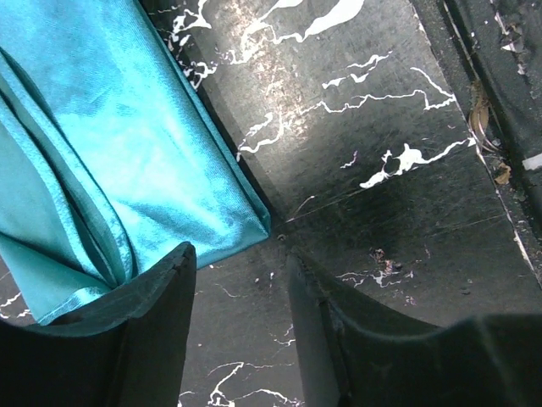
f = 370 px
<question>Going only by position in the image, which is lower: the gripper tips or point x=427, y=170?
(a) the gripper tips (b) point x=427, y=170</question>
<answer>(a) the gripper tips</answer>
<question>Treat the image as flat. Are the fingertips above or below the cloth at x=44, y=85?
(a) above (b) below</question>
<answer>(b) below</answer>
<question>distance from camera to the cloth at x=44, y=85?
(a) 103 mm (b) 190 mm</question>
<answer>(b) 190 mm</answer>
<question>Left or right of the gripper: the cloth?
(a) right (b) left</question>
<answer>(b) left</answer>
